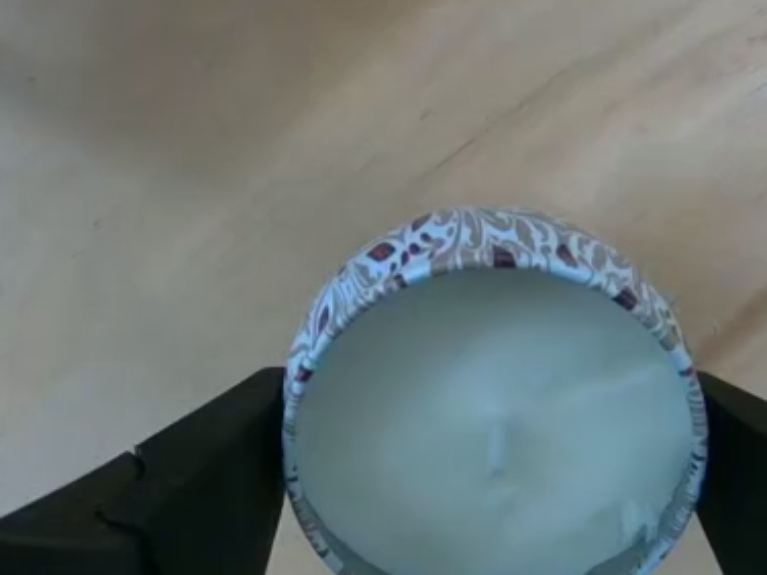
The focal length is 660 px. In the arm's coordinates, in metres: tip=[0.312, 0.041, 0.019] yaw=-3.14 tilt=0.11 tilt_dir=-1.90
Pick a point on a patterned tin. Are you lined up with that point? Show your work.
Patterned tin: pixel (494, 451)
Where the gripper would land: (486, 398)
Offset right in the picture ≈ -0.002 m
Offset up in the picture ≈ 0.001 m
Picture right, in the arm's axes = (cos(yaw), sin(yaw)) = (cos(-3.14), sin(-3.14)) = (-1.000, -0.002)
Picture up, in the arm's axes = (-sin(yaw), cos(yaw)) = (0.002, -1.000)
Move = offset right · picture right + offset up · picture up = -0.002 · (-1.000, -0.002) + 0.001 · (0.002, -1.000) = (0.002, -0.001) m
Goal = tip + move = (0.312, 0.041) + (0.002, -0.001) = (0.314, 0.040) m
Distance to move = √(0.002² + (-0.001)²) = 0.002 m
Lined up (within 0.02 m)? 0.002 < 0.02, so yes
